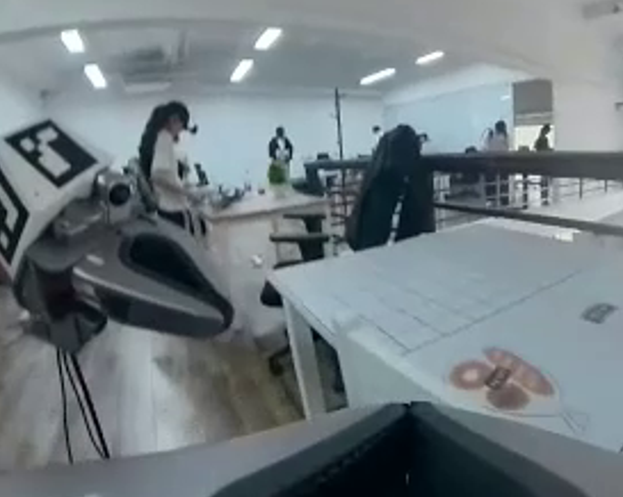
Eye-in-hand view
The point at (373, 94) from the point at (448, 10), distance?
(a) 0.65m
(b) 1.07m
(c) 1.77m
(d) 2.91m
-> c
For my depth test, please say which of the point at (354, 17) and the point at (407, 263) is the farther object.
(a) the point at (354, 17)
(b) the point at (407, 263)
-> a
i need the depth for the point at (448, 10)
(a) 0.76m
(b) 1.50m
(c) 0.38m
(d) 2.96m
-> d
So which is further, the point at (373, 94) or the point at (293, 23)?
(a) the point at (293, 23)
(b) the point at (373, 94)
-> b
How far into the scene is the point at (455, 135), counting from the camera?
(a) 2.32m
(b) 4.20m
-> b
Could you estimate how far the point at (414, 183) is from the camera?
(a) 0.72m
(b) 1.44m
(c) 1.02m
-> b
